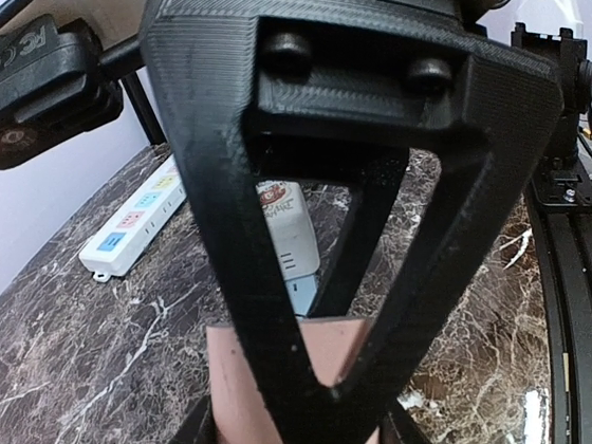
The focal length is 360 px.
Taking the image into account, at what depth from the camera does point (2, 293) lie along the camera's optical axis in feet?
1.475

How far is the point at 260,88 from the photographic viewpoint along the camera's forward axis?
0.158 feet

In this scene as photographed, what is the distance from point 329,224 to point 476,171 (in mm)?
316

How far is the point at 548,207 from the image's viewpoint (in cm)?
28.4

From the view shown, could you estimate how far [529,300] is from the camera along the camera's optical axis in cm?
23.0

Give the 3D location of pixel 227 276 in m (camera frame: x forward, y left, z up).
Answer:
(0.052, 0.010, -0.008)

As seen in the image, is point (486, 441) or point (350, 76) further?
point (486, 441)

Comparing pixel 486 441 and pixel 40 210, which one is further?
pixel 40 210

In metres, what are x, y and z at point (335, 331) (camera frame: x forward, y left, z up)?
(0.079, -0.009, -0.025)

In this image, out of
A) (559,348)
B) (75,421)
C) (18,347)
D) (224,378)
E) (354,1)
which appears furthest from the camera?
(18,347)

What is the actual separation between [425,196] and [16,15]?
0.364 metres

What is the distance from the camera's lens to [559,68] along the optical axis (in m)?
0.246

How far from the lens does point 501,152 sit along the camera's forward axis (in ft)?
0.159

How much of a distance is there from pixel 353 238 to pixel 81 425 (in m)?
0.295

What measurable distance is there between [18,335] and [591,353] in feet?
1.931

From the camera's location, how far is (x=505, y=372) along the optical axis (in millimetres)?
197

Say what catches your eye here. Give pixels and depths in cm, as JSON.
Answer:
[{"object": "pink plug", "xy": [244, 389], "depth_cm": 7.4}, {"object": "white adapter", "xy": [287, 235], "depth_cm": 25.2}, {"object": "white power strip", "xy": [139, 225], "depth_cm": 41.7}]

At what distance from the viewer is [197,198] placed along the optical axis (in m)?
0.048
